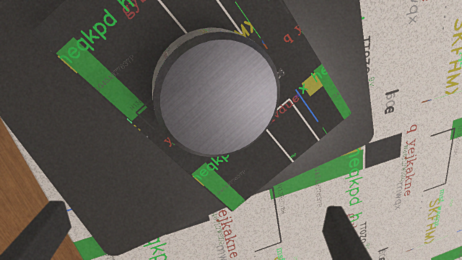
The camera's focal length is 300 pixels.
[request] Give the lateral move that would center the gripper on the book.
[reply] Left 2.1 in
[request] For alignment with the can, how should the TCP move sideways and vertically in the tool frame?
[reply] Right 0.1 in, up 0.3 in
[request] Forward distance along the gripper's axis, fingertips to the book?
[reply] Around 5.0 in
